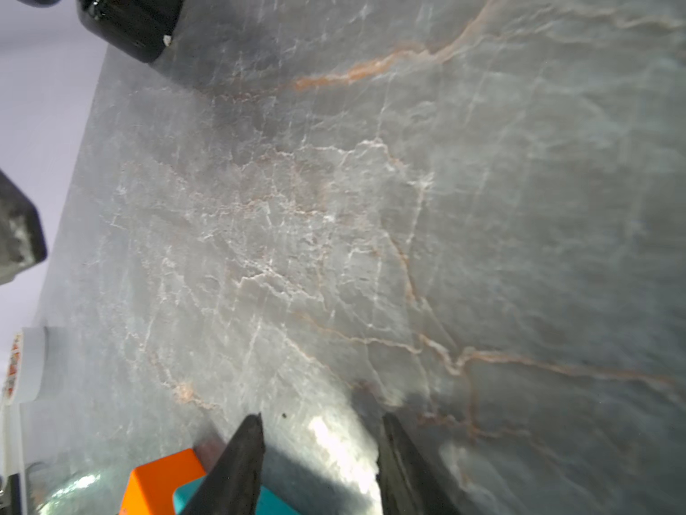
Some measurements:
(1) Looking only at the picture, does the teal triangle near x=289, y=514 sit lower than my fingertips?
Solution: yes
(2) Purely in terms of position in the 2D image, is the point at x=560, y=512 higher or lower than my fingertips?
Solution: lower
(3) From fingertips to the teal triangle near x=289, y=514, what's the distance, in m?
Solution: roughly 0.042 m
